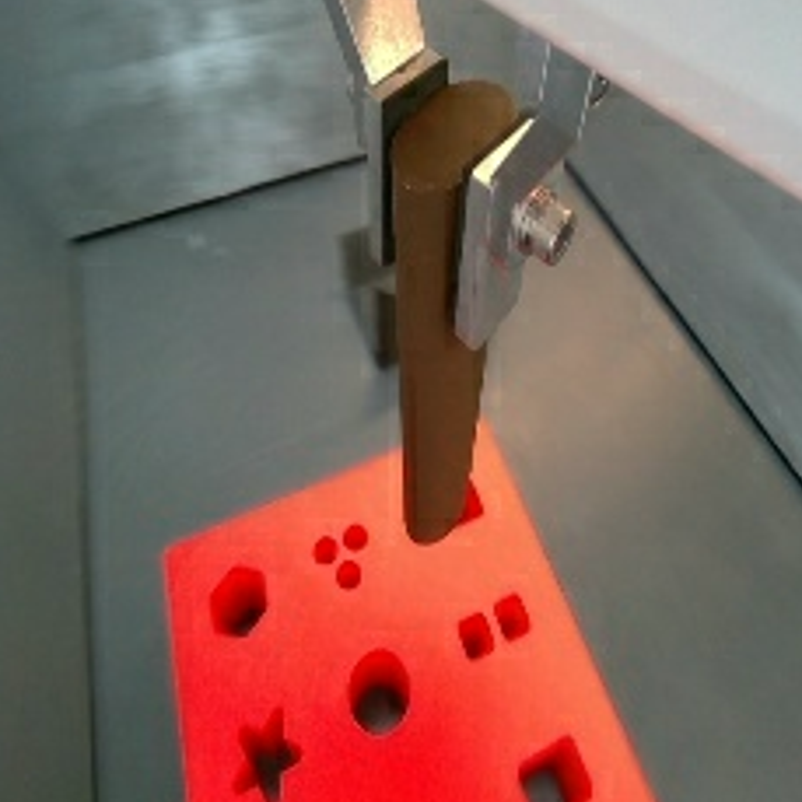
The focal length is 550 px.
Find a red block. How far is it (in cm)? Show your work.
Location: (330, 670)
Opposite edges: (177, 665), (574, 625)
Size in pixels = √((574 - 177)² + (665 - 625)²) = 399 px
Physical size ≈ 23.7 cm
Depth = focal length × physical size / size in pixels = 550 × 23.7 / 399 = 32.7 cm
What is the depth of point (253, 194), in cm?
60.9
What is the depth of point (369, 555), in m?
0.354
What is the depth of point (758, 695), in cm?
36.5
